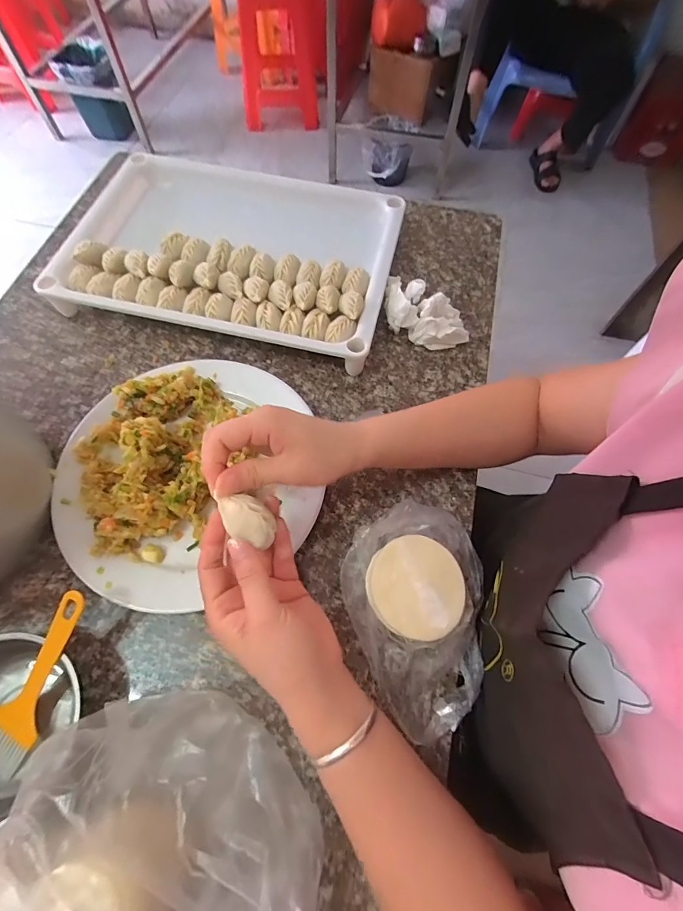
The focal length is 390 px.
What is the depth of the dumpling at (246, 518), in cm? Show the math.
Edges: (222, 521), (276, 522)
Actual span ≈ 3.8 cm
Apparent span = √((276 − 222)² + (522 − 521)²) = 54 px
Depth = focal length × actual span / apparent span = 390 × 3.8 / 54 = 27.4 cm
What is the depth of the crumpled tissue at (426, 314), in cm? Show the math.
Edges: (385, 290), (468, 340)
Actual span ≈ 11.4 cm
Apparent span = √((468 − 385)² + (340 − 290)²) = 97 px
Depth = focal length × actual span / apparent span = 390 × 11.4 / 97 = 45.8 cm
